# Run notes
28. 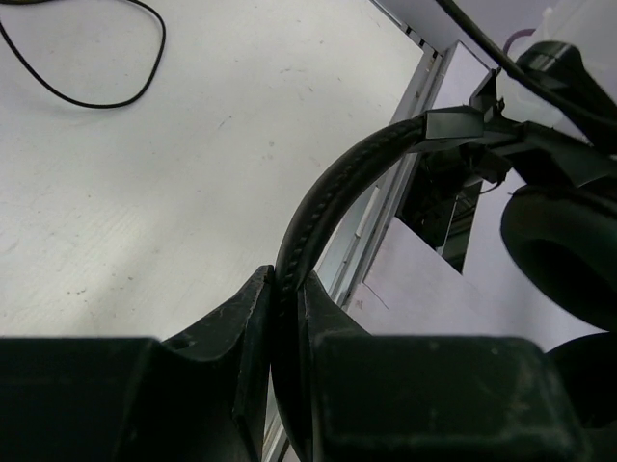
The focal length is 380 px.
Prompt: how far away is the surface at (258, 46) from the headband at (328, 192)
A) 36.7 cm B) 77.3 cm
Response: A)

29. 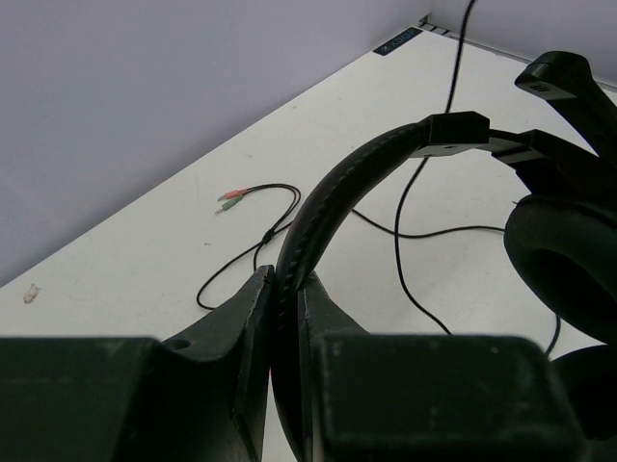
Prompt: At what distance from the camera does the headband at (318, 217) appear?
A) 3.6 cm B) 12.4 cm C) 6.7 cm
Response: B)

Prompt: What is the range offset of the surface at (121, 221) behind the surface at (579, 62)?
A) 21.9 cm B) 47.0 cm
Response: B)

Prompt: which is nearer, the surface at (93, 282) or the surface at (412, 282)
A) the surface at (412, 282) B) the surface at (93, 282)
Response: A)

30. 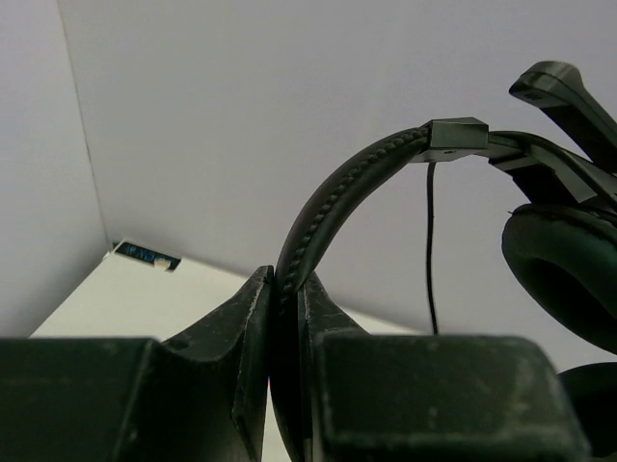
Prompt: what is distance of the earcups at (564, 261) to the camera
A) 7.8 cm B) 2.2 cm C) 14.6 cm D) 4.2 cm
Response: C)

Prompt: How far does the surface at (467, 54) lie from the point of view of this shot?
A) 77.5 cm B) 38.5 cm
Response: B)

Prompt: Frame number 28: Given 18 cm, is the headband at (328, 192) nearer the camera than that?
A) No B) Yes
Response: B)

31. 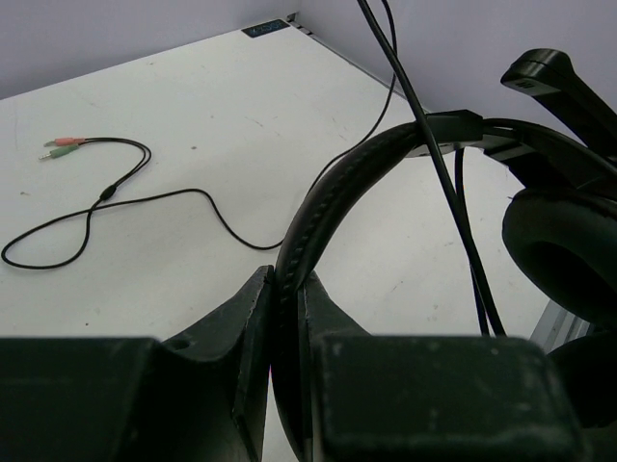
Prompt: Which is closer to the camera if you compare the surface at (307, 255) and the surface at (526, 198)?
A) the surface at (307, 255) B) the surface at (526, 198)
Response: A)

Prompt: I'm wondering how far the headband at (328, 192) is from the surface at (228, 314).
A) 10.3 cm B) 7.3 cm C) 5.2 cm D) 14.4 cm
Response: C)

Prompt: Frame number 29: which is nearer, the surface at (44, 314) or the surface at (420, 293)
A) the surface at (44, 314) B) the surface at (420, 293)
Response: B)

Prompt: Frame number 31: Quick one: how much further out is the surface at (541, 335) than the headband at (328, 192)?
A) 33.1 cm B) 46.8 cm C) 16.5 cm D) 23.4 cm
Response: A)

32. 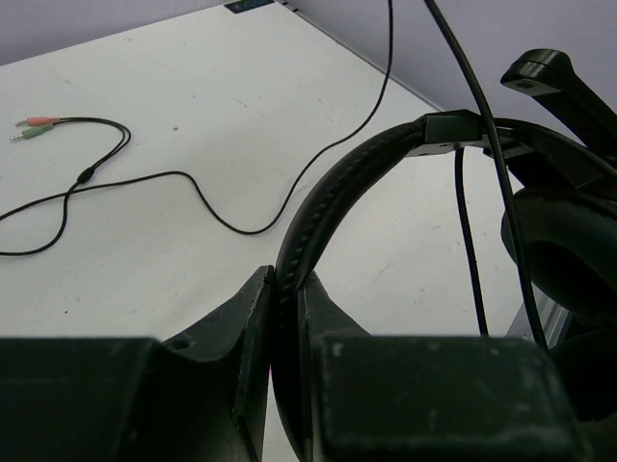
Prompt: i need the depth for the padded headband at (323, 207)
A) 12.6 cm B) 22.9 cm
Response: A)

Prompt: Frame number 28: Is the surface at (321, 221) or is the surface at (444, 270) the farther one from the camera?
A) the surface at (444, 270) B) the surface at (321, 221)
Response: A)

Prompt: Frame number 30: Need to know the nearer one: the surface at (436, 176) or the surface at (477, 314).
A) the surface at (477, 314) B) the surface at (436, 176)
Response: B)

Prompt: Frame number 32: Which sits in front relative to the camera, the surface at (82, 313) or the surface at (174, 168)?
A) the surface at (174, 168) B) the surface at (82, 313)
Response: B)

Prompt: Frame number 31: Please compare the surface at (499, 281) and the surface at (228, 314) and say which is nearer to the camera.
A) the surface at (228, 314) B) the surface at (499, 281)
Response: A)

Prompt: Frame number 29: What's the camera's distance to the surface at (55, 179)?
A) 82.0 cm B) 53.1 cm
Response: B)

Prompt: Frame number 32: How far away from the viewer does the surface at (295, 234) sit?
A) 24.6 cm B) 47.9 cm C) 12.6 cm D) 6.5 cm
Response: C)

